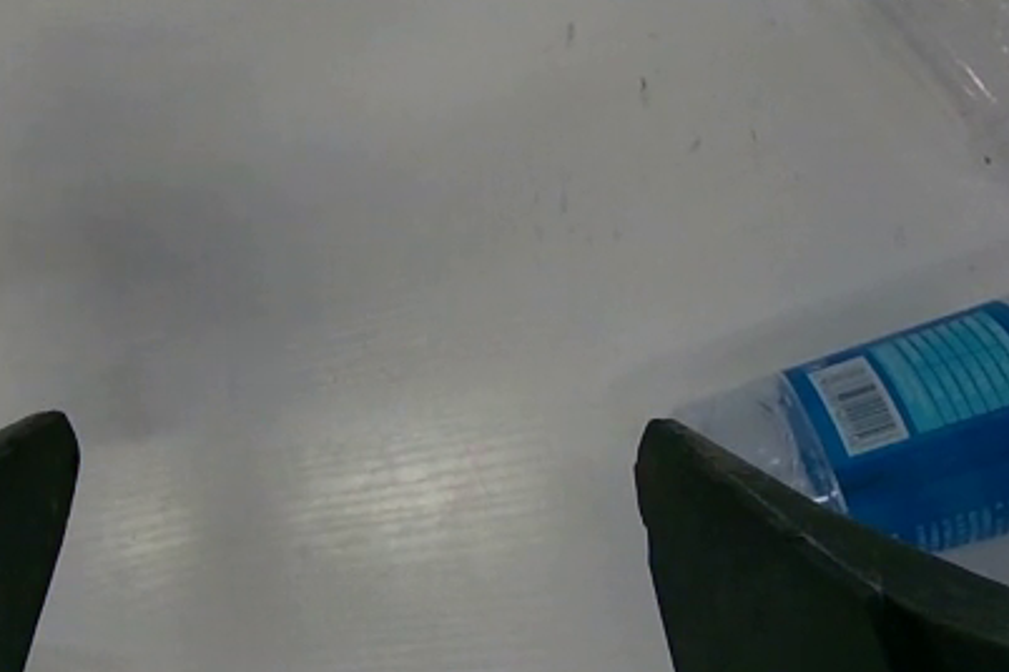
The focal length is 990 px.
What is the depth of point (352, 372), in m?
0.38
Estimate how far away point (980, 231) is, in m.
0.32
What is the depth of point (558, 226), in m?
0.36
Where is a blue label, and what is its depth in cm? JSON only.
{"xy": [955, 430], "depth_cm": 25.7}
